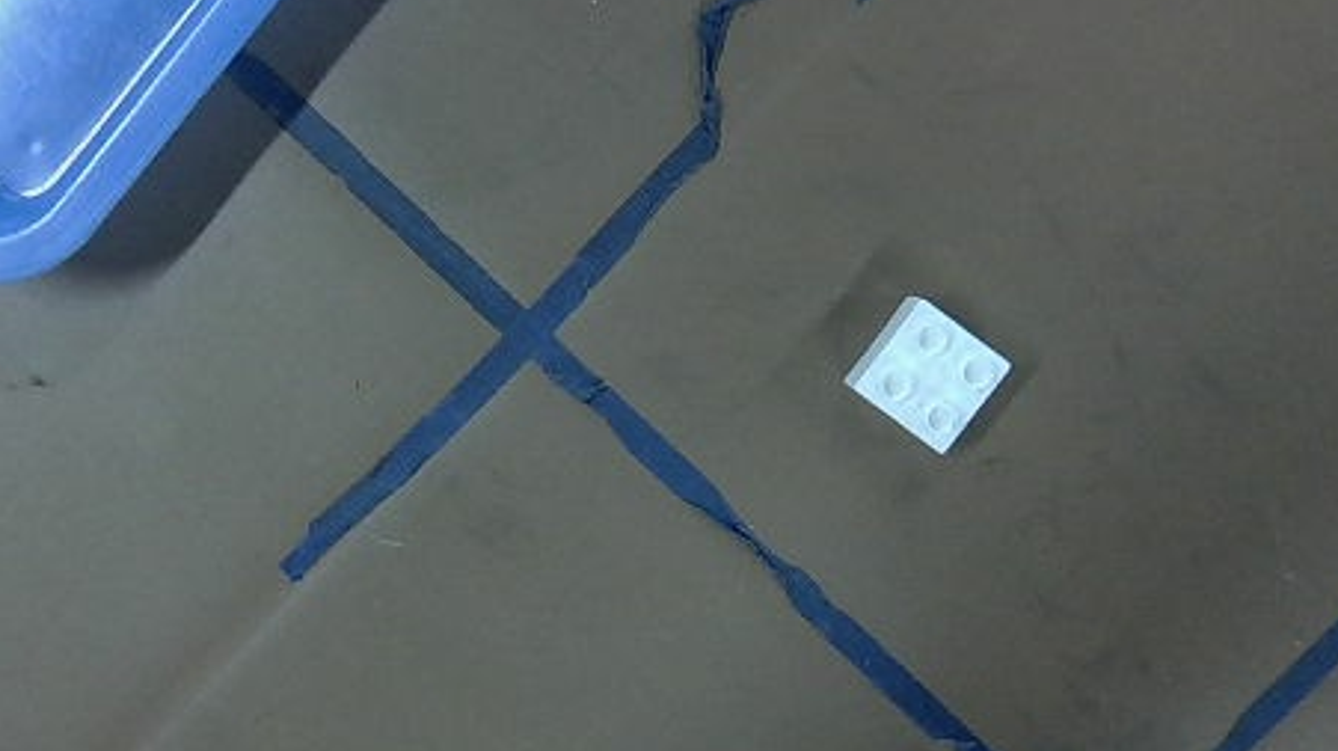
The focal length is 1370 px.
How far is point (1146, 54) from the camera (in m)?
0.387
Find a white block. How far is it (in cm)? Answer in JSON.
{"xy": [930, 372], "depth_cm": 37.8}
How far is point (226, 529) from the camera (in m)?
0.404
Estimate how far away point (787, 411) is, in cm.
39.9
